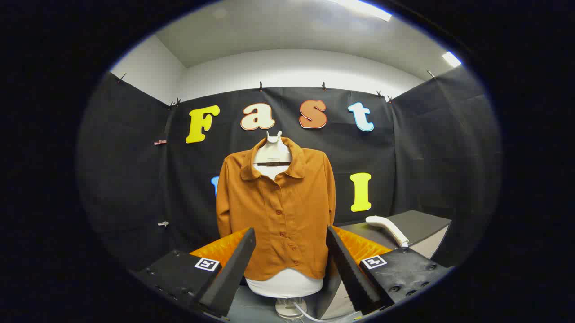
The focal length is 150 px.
Estimate how far from the lens the rust-orange buttoned shirt near column 278, row 215 is. (in millimetres)
Answer: 472 millimeters.
Depth reading at pixel column 362, row 100, in millimetres?
Answer: 1054 millimeters.
what is distance between pixel column 344, row 154 and the white garment steamer near column 387, row 229
(in millimetres)
Answer: 688 millimeters.
Is the white garment steamer near column 387, row 229 nearer to the camera than pixel column 183, row 190, or the other way round?
Answer: The white garment steamer near column 387, row 229.
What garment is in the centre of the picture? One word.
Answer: Shirt
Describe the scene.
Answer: A rust-orange collared garment hangs on a white form in front of black curtains decorated with colourful letters. Two gripper fingers with black-and-white markers reach in from the bottom. A white handheld device rests on a grey surface to the right.
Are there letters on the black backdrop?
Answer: Yes, several colourful ones.
